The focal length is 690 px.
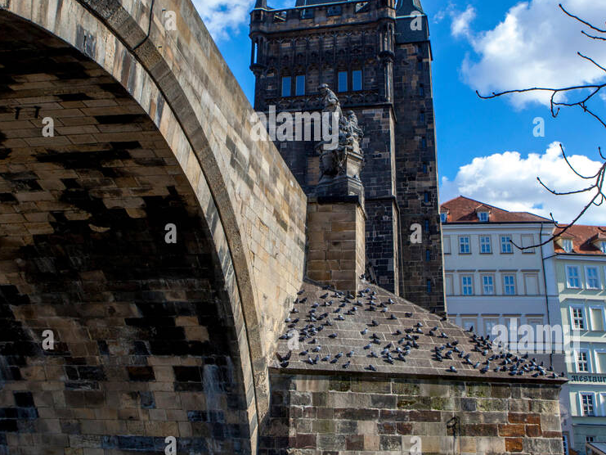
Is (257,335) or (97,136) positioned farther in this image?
(257,335)

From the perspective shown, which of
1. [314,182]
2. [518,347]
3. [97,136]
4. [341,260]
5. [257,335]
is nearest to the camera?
[97,136]

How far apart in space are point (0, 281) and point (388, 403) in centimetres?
573

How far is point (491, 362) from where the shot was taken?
11.1 metres

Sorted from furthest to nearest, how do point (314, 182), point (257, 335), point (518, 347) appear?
point (518, 347) > point (314, 182) > point (257, 335)

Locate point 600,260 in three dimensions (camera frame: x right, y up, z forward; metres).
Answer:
(14.41, -1.56, 33.71)

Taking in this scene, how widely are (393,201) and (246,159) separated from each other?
1570cm

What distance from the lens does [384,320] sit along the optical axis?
1195 cm

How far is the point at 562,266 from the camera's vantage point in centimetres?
3324

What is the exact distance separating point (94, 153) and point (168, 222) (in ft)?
4.50

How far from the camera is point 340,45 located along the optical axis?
2744cm

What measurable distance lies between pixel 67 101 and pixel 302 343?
603 cm

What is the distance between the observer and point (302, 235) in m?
13.2

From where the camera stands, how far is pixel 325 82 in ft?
88.5

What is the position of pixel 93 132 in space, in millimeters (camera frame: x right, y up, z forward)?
(-2013, 917, 6525)

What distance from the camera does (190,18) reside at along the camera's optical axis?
7181 mm

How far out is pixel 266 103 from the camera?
2712 centimetres

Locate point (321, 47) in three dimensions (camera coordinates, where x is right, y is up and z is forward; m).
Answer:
(0.77, 7.40, 27.65)

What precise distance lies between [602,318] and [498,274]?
202 inches

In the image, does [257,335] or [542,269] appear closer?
[257,335]

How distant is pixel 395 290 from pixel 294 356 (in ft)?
43.9

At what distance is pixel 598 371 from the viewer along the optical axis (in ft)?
105
